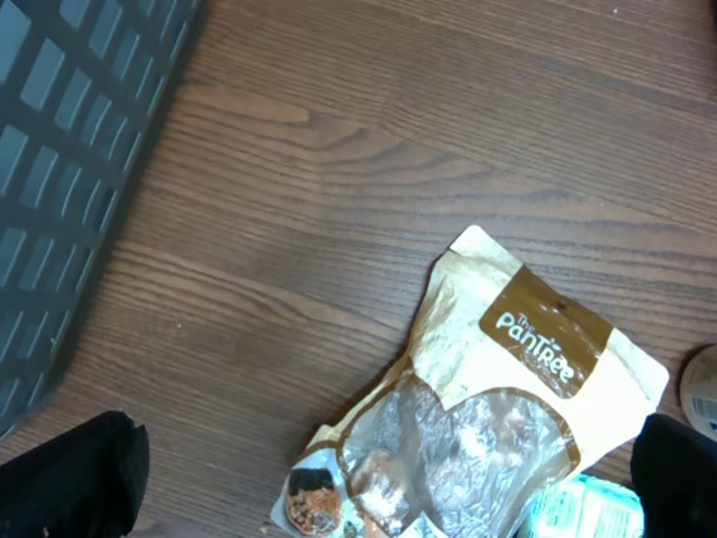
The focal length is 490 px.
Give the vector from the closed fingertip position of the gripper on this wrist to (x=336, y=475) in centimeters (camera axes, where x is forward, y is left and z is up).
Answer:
(19.8, 1.5, -9.1)

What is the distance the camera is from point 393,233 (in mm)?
329

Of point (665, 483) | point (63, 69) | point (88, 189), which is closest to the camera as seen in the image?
point (665, 483)

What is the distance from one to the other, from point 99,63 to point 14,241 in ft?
0.286

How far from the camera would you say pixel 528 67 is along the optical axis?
343mm

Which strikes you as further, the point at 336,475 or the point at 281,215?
the point at 281,215

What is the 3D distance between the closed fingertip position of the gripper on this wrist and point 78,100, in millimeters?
204

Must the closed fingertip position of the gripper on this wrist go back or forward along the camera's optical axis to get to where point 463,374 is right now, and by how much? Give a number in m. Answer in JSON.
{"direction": "forward", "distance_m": 0.185}

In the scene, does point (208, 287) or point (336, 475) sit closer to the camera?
point (336, 475)

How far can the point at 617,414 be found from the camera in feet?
0.916

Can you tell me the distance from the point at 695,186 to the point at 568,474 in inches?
8.65

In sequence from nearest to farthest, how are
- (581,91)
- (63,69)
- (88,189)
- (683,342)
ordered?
(63,69)
(88,189)
(683,342)
(581,91)

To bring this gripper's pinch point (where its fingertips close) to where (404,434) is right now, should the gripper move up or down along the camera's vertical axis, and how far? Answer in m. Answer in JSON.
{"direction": "down", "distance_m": 0.062}

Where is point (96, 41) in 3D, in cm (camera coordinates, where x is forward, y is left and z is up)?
(21.4, 11.4, 10.0)

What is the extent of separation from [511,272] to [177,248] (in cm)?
22.1

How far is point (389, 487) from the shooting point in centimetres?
28.5

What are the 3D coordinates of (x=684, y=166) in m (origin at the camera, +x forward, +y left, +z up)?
(0.334, -0.231, 0.073)

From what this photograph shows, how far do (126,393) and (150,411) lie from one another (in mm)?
20

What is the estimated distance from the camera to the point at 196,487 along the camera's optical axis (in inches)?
12.22

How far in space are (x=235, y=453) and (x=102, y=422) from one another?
0.246 meters

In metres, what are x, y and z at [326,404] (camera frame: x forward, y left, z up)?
(0.316, 0.021, -0.088)

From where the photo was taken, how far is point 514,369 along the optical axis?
28.1 cm

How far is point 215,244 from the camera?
0.328 meters

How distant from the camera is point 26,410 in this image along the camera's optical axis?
27.0 cm

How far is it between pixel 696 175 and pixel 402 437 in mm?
274

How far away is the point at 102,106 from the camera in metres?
0.236
